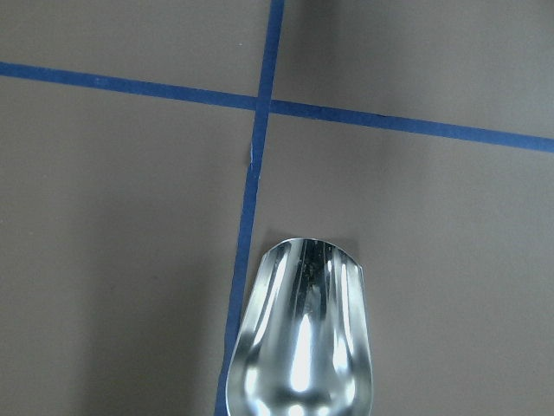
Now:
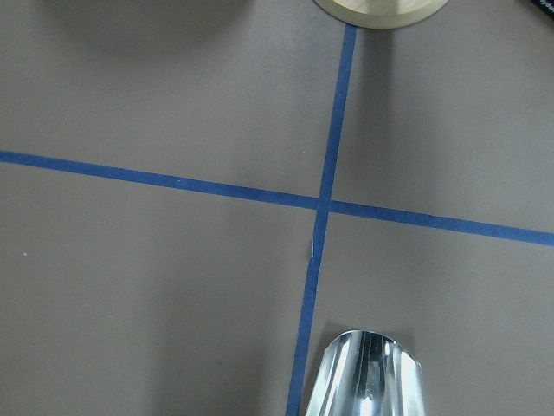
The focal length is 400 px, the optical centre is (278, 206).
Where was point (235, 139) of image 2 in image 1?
[161, 29]
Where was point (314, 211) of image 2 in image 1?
[253, 112]
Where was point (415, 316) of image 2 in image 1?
[359, 222]
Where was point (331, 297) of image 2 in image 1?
[272, 205]
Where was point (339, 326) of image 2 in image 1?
[280, 234]
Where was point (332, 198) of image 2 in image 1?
[273, 97]
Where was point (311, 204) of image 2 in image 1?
[249, 105]
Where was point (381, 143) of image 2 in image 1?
[326, 34]
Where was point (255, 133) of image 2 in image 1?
[184, 23]
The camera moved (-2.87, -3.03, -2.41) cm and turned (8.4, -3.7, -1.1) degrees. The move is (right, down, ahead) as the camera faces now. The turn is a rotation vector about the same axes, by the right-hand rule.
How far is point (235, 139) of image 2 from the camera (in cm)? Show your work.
In image 1: (161, 29)
Lens distortion: small
Without the rotation = (161, 29) rotated by (-8.4, 3.7, 1.1) degrees = (196, 96)
Shift in y = 96 - 139 = -43 px
Pixels from centre = 96 - 206 = -110 px
Depth = (focal length × move down - pixels from centre × move ahead) / shift = (400 × (-3.03) - (-110) × (-2.41)) / (-43) = (-1212 - 265.1) / (-43) = -1477.1 / (-43) = 34.4 cm
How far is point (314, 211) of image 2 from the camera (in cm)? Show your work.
In image 1: (253, 112)
Lens distortion: small
Without the rotation = (253, 112) rotated by (-8.4, 3.7, 1.1) degrees = (280, 172)
Shift in y = 172 - 211 = -39 px
Pixels from centre = 172 - 206 = -34 px
Depth = (focal length × move down - pixels from centre × move ahead) / shift = (400 × (-3.03) - (-34) × (-2.41)) / (-39) = (-1212 - 81.94) / (-39) = -1293.94 / (-39) = 33.2 cm
